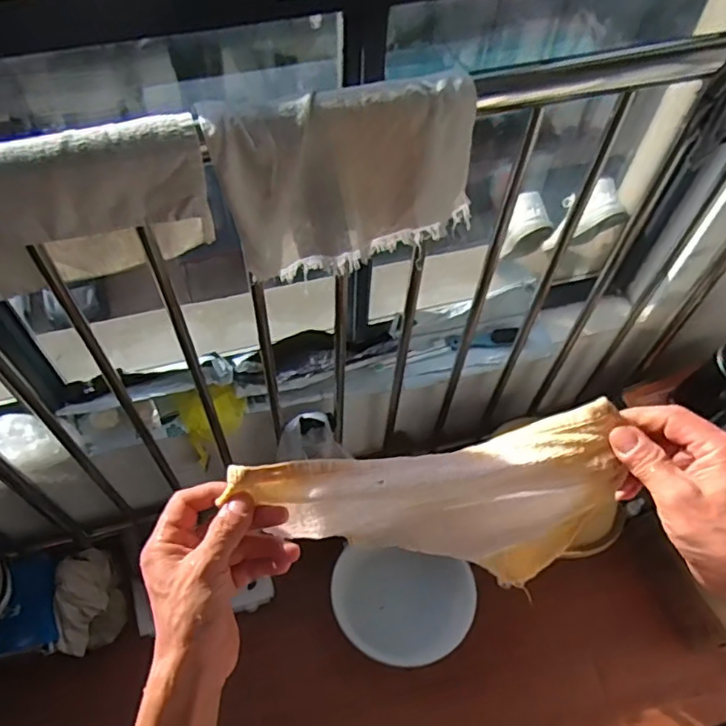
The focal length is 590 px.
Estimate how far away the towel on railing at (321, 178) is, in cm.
73.8
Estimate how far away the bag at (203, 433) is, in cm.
126.2
